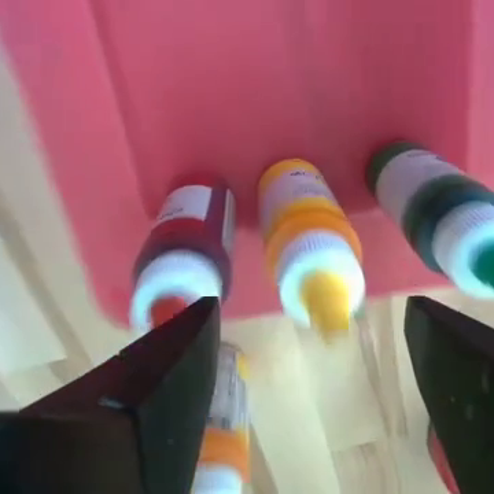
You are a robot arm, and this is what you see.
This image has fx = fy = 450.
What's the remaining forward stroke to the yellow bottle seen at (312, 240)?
About 38 millimetres.
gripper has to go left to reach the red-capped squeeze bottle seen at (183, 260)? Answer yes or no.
Yes.
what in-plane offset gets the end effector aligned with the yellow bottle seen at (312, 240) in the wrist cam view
1 millimetre to the left, 8 millimetres up.
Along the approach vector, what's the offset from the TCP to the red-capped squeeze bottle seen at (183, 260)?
About 36 millimetres.
